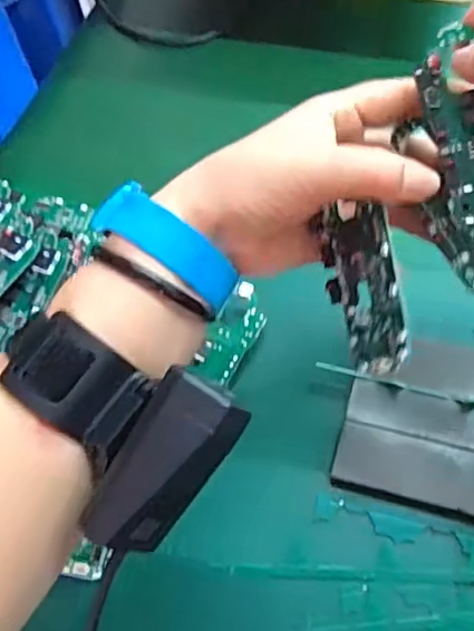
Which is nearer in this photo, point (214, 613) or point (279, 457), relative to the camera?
point (214, 613)

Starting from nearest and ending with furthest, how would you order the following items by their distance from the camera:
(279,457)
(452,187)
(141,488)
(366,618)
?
(141,488) < (452,187) < (366,618) < (279,457)

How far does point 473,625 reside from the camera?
344mm

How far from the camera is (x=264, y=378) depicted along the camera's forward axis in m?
0.41

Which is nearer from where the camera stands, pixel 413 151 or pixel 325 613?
pixel 413 151

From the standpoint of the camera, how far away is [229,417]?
9.85 inches

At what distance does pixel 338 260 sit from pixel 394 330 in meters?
0.05

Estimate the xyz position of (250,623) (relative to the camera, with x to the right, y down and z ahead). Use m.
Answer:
(0.008, 0.160, 0.358)

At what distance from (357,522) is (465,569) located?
0.06 m

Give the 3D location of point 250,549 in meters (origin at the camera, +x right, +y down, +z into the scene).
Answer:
(0.009, 0.129, 0.377)

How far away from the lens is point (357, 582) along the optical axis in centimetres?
35.9

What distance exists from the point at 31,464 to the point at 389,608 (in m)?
0.21

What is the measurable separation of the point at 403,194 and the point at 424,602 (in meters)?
0.22

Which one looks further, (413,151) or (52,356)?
(413,151)

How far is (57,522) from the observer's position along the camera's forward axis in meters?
0.26

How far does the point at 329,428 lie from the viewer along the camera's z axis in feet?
1.30

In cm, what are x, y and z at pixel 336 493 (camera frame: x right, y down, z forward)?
(5.8, 10.1, 38.1)

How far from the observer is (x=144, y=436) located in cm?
25.5

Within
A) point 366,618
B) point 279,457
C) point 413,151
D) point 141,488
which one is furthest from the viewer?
point 279,457

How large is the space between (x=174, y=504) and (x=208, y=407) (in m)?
0.04

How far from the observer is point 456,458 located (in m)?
0.38

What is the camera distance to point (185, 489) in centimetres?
25.8

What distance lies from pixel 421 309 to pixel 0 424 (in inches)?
10.80
